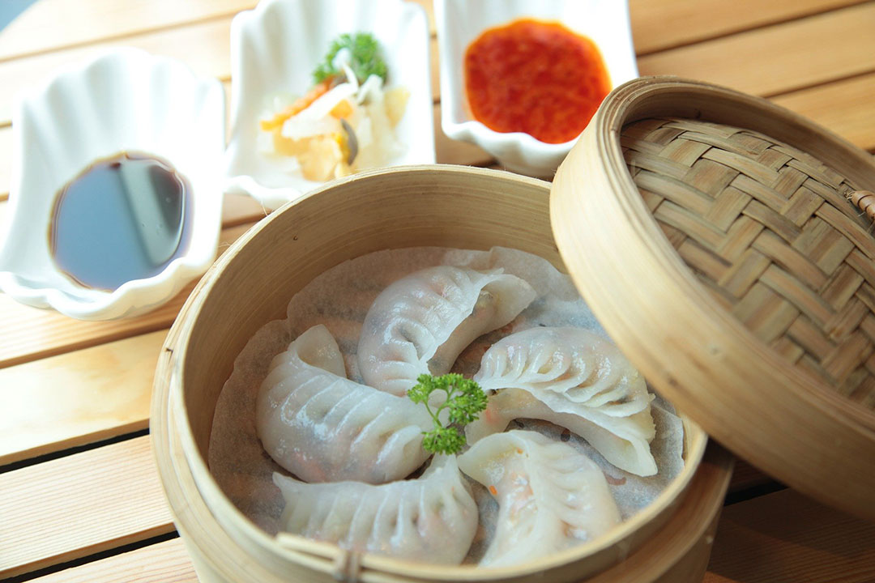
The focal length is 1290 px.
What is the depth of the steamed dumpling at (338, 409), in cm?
40.5
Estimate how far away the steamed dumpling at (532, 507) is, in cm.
39.1
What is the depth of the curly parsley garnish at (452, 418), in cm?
39.2
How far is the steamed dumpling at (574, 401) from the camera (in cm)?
41.0
